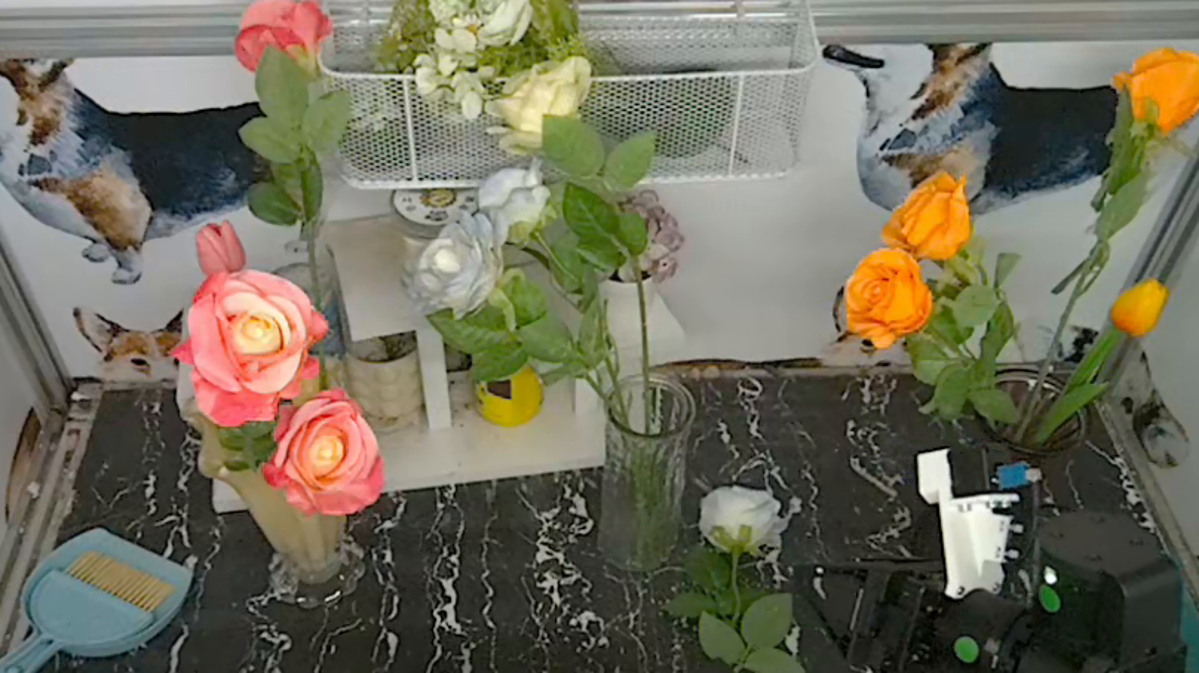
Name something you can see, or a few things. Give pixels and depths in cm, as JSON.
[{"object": "orange tulip", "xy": [1140, 306], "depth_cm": 85.7}, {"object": "teal dustpan with brush", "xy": [95, 593], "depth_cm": 104.6}, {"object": "yellow fluted vase", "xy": [313, 565], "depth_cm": 104.0}, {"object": "woven small jar", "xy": [385, 372], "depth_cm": 113.6}, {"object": "clear glass cylinder vase", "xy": [646, 427], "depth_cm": 99.9}, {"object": "purple glass vase", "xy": [1027, 412], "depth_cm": 95.0}]
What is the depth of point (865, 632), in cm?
66.9
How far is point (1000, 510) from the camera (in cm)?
66.9
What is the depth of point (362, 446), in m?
0.691
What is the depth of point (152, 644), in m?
1.025
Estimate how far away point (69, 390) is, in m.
1.259
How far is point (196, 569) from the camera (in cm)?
108.3
